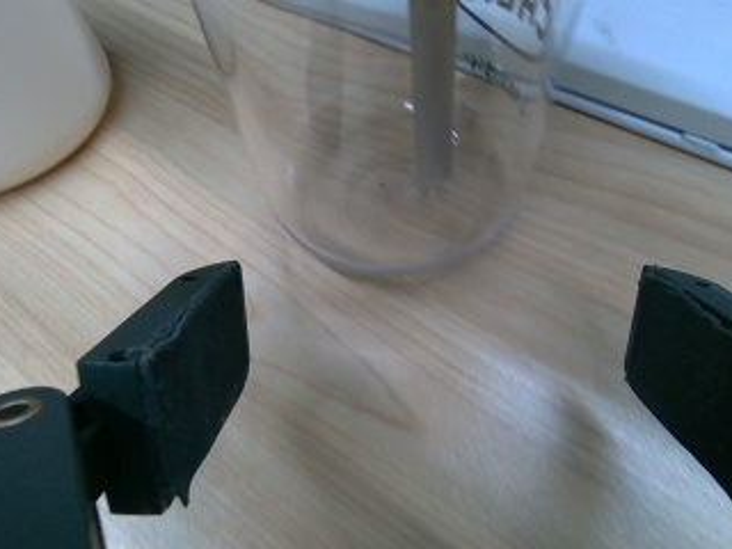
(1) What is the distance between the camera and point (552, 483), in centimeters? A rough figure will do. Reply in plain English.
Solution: The camera sees point (552, 483) at a depth of 10 centimeters.
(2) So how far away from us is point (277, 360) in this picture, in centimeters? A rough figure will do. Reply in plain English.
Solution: Looking through the camera, point (277, 360) is about 12 centimeters away.
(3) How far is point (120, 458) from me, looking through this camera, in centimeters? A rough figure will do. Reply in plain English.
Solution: From where the picture was taken, point (120, 458) is about 7 centimeters away.
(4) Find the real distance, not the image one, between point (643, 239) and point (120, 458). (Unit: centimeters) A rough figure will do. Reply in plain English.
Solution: As the crow flies, point (643, 239) to point (120, 458) is 13 centimeters.
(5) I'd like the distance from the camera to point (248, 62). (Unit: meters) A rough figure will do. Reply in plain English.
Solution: The distance between the lens and point (248, 62) is 0.19 meters.
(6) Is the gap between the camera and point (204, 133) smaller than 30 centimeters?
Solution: yes
